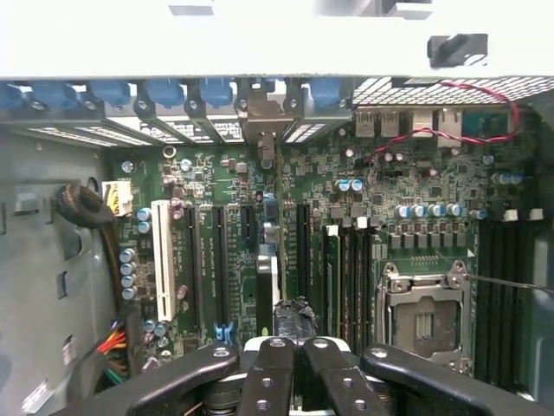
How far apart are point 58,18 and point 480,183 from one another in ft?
0.910

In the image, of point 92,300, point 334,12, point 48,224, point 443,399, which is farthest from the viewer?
point 334,12

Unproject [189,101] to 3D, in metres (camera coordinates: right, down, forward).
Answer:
(-0.035, -0.044, 0.137)

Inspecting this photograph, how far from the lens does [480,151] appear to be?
0.259 m

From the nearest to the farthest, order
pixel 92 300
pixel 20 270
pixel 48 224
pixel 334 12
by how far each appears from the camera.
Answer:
pixel 20 270 < pixel 48 224 < pixel 92 300 < pixel 334 12

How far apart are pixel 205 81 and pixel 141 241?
0.515 feet

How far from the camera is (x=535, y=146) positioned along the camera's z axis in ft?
0.858

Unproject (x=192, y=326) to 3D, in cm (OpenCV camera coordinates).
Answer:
(-6.3, 8.6, 25.4)

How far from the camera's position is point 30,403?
0.529ft

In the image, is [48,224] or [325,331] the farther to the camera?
[325,331]

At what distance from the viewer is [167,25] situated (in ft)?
0.313

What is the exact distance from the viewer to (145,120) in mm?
143

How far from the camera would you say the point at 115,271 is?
245 millimetres

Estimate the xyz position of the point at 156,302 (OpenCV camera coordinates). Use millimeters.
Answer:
(-89, 67, 252)

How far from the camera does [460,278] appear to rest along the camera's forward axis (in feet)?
0.867

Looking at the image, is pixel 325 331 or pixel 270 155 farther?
pixel 325 331

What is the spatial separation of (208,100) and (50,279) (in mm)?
132

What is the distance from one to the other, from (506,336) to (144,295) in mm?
287

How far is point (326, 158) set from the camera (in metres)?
0.251

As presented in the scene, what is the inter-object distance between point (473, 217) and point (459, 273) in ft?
0.149

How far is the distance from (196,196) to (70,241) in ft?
0.280

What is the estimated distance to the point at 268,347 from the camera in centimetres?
10.8

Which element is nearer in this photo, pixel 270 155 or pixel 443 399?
pixel 443 399
